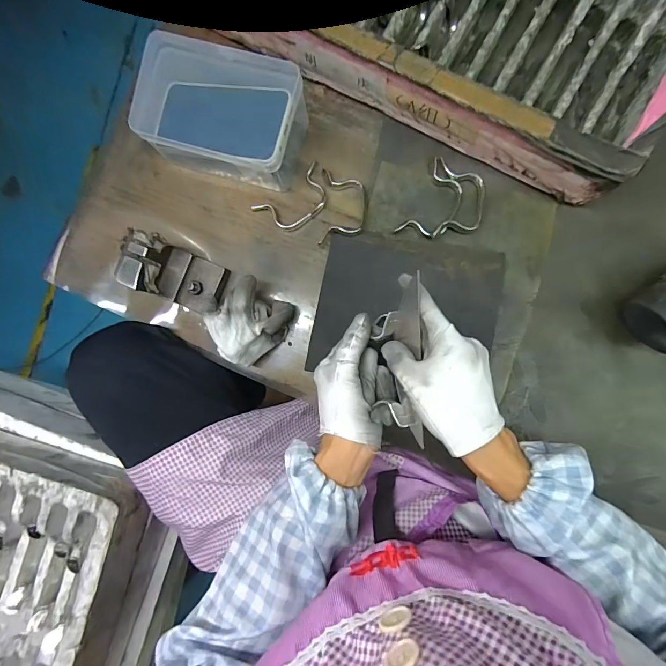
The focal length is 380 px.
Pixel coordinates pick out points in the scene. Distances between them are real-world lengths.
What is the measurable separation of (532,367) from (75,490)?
54.2 cm

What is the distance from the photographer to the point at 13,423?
546 millimetres

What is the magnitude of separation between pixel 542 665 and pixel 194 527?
1.128 ft

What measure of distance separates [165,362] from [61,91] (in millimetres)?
1906

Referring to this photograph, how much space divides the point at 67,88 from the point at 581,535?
7.563 ft

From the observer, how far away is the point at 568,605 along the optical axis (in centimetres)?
22.5

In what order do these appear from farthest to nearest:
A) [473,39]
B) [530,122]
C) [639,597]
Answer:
[473,39] > [530,122] > [639,597]

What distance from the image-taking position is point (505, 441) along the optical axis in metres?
0.290

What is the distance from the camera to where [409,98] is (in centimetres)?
40.9

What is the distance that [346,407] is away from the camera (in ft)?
1.081

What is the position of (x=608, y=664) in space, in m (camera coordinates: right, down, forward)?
(0.139, 0.166, 0.189)

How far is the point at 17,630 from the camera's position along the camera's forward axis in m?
0.441

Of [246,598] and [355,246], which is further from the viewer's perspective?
[355,246]

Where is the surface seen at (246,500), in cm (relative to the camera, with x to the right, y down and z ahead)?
(-9.7, 18.9, 42.5)

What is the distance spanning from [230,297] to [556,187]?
377 mm

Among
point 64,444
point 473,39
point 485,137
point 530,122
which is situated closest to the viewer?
point 530,122

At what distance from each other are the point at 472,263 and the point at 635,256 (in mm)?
187

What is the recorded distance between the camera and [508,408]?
0.435 meters

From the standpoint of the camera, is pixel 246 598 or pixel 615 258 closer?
pixel 246 598

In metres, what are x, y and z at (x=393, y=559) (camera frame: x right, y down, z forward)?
(0.046, 0.171, 0.285)

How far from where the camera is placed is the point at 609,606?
0.913ft

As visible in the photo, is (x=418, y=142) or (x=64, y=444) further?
(x=64, y=444)

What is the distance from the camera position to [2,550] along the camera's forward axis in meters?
0.465
